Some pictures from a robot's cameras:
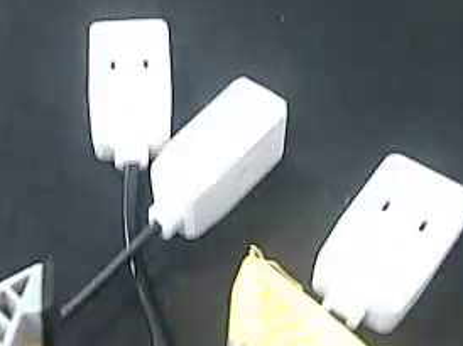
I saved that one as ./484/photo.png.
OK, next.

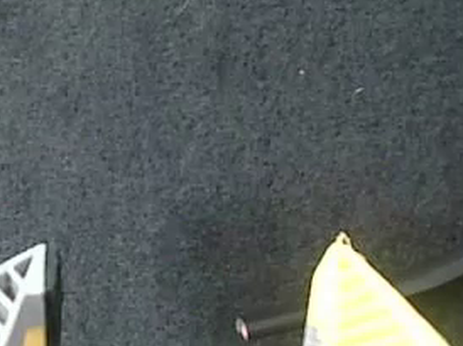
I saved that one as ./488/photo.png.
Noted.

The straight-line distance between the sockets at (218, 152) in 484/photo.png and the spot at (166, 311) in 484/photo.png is 54 millimetres.
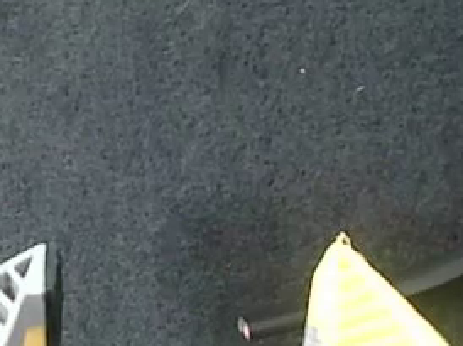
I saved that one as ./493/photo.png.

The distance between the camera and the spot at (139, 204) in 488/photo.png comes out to 150 millimetres.
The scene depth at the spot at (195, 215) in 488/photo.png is 148 millimetres.
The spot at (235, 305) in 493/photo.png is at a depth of 145 millimetres.
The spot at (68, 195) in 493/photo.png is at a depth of 153 millimetres.
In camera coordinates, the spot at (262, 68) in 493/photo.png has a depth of 150 millimetres.
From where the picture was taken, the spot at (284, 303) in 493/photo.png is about 143 millimetres away.
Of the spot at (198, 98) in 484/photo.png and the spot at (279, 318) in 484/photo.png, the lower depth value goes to the spot at (279, 318) in 484/photo.png.
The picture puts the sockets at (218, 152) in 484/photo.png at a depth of 251 millimetres.
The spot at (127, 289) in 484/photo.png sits 251 millimetres from the camera.
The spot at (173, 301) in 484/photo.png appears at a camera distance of 250 millimetres.
